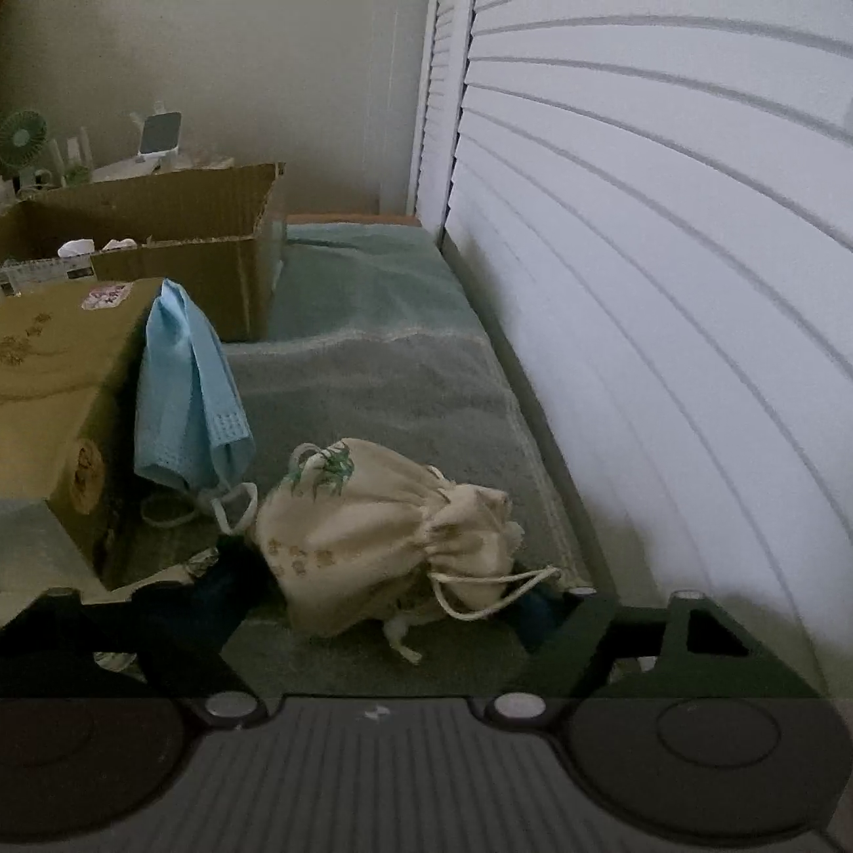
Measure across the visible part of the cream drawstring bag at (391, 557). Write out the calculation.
Actual span ≈ 6.8 cm
Edge pixels: (259, 507), (510, 602)
Span in the image = sqrt((510 - 259)^2 + (602 - 507)^2) = 268 px
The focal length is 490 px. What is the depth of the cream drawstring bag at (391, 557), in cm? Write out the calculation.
Depth = focal length * actual span / span in the image = 490 * 6.8 / 268 = 12.4 cm
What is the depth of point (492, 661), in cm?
14.4
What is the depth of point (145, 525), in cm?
17.2
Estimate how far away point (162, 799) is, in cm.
3.7
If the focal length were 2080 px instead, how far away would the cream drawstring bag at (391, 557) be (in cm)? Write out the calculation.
Depth = focal length * actual span / span in the image = 2080 * 6.8 / 268 = 52.8 cm
